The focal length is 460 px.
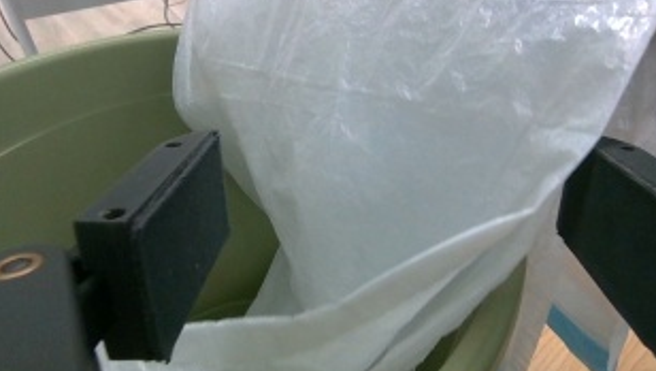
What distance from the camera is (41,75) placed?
0.21m

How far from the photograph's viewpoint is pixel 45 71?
0.21 m

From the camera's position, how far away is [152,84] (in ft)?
0.77

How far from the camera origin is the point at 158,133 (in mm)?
245

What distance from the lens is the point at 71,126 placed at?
220 millimetres

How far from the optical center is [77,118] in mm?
221

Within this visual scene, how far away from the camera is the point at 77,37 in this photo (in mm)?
2063

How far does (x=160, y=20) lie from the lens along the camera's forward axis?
7.216 ft

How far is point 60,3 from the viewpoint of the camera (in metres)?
1.62

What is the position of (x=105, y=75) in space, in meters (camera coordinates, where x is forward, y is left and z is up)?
(0.223, 0.104, 0.052)
